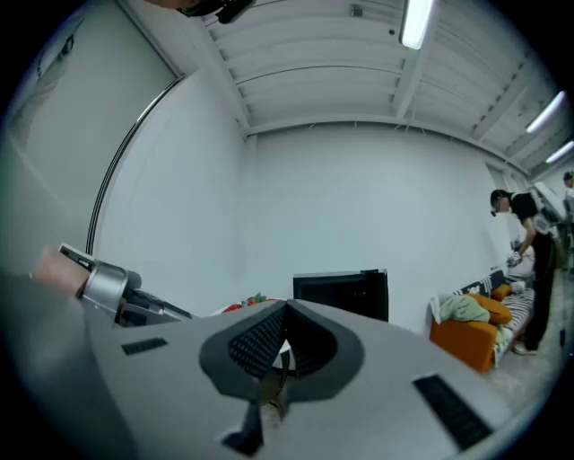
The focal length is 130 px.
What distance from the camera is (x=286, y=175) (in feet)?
4.348

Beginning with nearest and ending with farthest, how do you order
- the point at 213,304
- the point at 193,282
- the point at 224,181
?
1. the point at 193,282
2. the point at 213,304
3. the point at 224,181

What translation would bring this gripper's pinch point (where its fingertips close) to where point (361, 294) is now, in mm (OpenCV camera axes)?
(352, 243, 450)

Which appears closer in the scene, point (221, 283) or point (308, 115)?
point (221, 283)

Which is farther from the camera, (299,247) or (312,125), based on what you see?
(312,125)

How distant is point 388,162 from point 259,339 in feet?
5.842

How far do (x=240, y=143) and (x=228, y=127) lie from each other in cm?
26.2

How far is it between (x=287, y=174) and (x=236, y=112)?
92.6cm

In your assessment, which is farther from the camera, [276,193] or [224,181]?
[276,193]

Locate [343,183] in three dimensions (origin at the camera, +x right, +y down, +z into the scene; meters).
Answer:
(0.531, -0.458, 1.221)

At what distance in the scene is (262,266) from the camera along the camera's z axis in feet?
3.853

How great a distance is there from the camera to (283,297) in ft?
3.554

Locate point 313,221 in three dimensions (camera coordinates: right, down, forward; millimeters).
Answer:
(224, -85, 1192)

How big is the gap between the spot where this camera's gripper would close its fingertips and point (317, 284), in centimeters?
49.1

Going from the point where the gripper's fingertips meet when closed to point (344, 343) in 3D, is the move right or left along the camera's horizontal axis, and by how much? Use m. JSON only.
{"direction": "right", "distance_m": 0.033}

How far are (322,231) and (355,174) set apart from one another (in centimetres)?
68.3

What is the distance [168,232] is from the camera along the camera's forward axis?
22.55 inches

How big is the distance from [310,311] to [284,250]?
109.8cm

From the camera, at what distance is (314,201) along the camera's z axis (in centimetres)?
122.8

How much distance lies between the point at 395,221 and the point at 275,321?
1421 mm

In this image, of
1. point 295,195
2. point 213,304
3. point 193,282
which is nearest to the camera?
point 193,282

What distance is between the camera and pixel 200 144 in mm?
776

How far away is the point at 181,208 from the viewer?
0.663 metres

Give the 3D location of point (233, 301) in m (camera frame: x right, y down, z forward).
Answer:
(-0.475, 0.611, 1.054)

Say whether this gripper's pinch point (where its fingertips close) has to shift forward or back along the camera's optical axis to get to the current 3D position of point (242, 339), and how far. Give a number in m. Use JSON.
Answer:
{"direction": "back", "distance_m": 0.049}

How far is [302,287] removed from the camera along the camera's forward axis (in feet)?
1.790

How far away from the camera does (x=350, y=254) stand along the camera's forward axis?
42.88 inches
